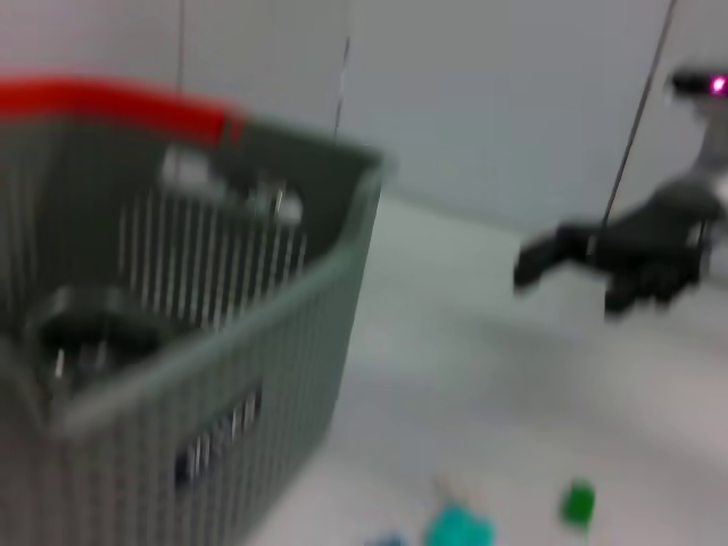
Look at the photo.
measured depth of the spot at pixel [496, 63]: 88.8 centimeters
depth excess of the spot at pixel [436, 125] over the spot at pixel [154, 207]: 45.8 centimeters
the spot at pixel [523, 522] compared to the spot at pixel [414, 29], nearer: The spot at pixel [523, 522]
